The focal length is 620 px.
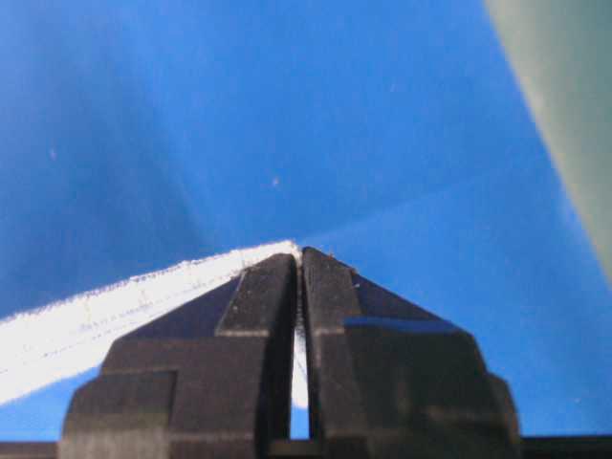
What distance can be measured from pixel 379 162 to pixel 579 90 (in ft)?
0.389

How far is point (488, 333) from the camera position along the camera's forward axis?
11.85 inches

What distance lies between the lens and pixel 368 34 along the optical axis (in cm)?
31.5

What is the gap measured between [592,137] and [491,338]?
0.397ft

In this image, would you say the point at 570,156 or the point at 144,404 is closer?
the point at 144,404

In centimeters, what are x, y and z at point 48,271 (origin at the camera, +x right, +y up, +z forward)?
(-11.1, -1.4, 27.2)

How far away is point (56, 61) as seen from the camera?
28.7 centimetres

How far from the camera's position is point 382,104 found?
31.0cm

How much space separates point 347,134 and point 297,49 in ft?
0.162

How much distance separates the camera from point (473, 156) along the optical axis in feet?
1.029

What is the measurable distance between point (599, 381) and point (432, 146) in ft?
0.465

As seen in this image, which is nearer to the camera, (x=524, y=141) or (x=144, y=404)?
(x=144, y=404)

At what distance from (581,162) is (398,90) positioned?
0.339 feet

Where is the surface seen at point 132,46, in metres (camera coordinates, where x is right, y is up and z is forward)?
(-0.080, 0.091, 0.294)

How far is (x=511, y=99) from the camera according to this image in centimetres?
32.2

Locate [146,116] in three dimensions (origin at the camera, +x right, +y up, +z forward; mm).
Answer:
(-72, 57, 290)

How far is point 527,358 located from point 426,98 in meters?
0.138

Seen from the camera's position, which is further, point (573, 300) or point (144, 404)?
point (573, 300)

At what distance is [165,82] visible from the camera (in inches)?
11.57

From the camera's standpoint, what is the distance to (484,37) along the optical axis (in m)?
0.325

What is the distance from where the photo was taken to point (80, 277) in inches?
10.76
